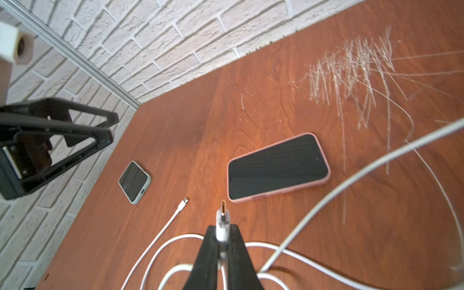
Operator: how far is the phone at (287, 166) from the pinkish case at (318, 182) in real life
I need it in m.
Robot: Around 0.046 m
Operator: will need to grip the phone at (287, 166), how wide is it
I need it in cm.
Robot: Around 7.8 cm
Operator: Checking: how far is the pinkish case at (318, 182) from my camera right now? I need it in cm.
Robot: Around 21.2 cm
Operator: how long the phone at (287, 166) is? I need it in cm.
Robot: Around 15.6 cm
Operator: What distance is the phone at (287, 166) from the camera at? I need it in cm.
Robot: Around 24.6 cm
